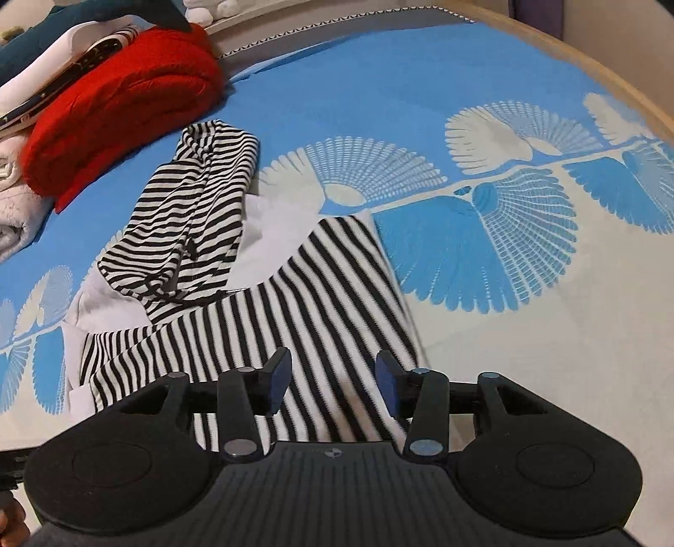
The spot at pixel (568, 141) has a depth from the camera of 13.2 inches.
Between the spot at pixel (94, 160) and the red folded blanket seen at (122, 105), the one closer to the camera is the red folded blanket seen at (122, 105).
Between the spot at pixel (210, 175) and the spot at pixel (290, 14), the one closer to the camera is the spot at pixel (210, 175).
In camera coordinates, the spot at pixel (593, 312) has a depth of 8.7 inches.
Along the camera's viewing axis, the spot at pixel (210, 80) is 22.2 inches out.
The camera sees the spot at pixel (578, 163) at a depth of 12.3 inches.
In the real scene, the spot at pixel (568, 141) and the red folded blanket seen at (122, 105) are separated by 33.0 inches, point to point.
